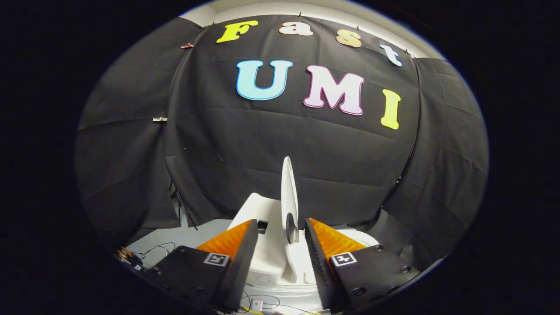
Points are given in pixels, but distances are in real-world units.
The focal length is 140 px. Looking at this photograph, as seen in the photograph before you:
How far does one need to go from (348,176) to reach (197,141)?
1.08m

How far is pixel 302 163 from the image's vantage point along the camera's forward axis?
872mm

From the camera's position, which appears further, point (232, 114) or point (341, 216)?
point (341, 216)

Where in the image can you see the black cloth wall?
(218,145)

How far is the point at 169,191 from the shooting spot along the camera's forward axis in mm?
916

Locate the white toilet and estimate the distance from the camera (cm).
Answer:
[256,215], 45.9 cm

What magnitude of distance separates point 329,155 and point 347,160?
0.426 ft

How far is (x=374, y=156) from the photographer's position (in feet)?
2.69

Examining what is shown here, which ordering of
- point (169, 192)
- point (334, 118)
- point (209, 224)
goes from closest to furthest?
1. point (334, 118)
2. point (169, 192)
3. point (209, 224)

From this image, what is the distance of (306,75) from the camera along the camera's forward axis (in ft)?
2.21

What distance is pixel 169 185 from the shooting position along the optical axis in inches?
35.00

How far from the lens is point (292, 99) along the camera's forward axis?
28.93 inches

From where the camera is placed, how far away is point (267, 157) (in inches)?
34.31

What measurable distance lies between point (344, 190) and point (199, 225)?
4.408 feet

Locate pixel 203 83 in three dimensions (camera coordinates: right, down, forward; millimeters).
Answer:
(-541, -589, 691)

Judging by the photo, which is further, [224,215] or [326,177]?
[224,215]

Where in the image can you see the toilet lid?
(289, 197)

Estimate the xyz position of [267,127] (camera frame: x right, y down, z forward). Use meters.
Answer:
(-0.099, -0.218, 0.802)

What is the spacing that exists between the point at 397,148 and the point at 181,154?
1643 millimetres

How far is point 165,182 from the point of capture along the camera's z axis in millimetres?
839
